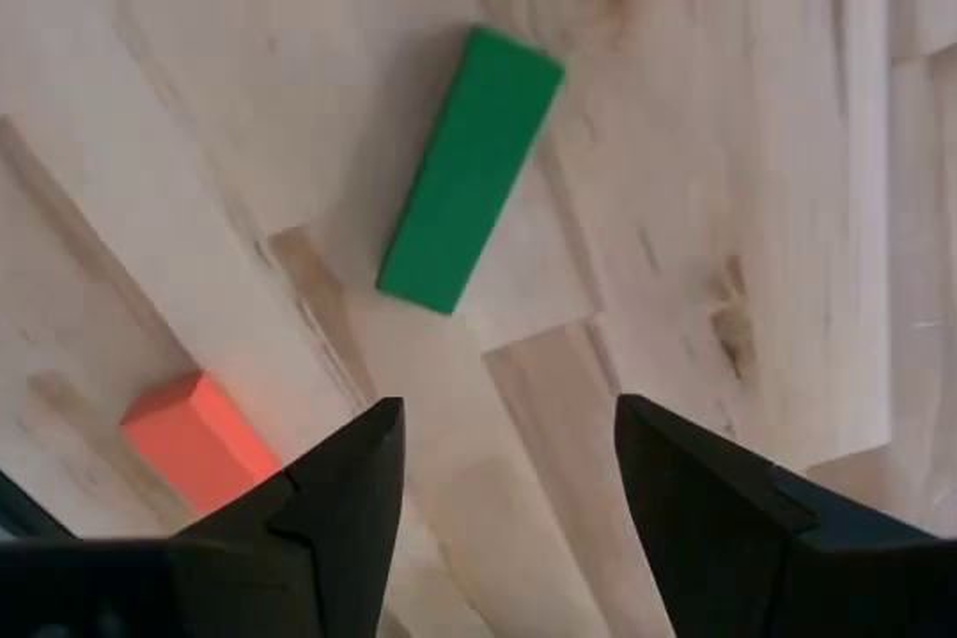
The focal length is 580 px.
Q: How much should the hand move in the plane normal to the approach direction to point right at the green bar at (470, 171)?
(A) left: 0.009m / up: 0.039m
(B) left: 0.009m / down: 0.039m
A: A
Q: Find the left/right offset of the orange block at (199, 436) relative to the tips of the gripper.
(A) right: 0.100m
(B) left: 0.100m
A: B
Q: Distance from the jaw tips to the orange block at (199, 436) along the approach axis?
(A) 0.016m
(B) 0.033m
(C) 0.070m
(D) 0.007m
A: C
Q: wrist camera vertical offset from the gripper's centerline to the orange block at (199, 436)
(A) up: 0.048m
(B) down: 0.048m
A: B
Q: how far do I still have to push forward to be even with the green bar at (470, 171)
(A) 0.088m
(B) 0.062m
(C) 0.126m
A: B
